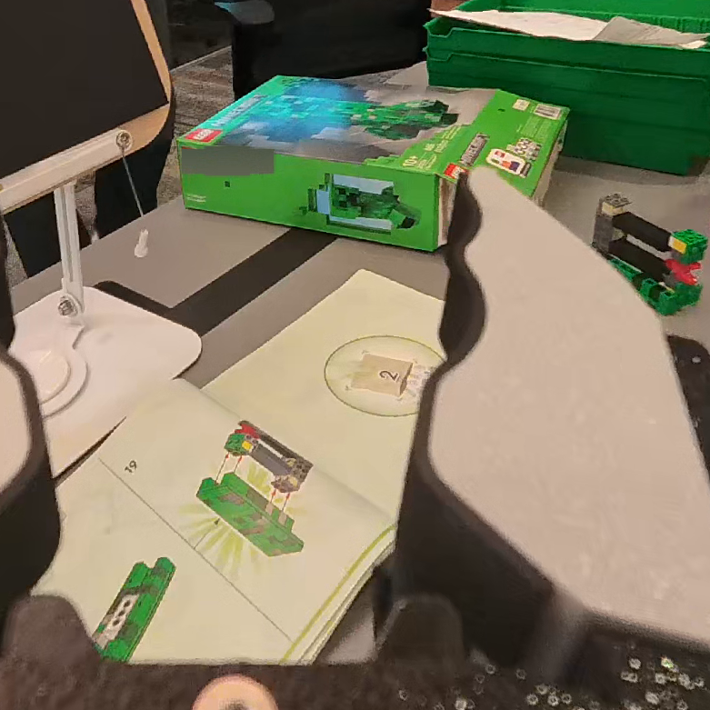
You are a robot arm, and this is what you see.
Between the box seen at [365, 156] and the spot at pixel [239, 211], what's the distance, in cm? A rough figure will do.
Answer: approximately 15 centimeters
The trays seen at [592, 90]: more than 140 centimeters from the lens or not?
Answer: no
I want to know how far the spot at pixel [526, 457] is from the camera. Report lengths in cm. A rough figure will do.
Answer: approximately 8 centimeters
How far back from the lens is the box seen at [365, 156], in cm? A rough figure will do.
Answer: approximately 63 centimeters
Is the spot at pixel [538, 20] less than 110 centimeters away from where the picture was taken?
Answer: yes
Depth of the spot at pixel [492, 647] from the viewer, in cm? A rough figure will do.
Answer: approximately 8 centimeters
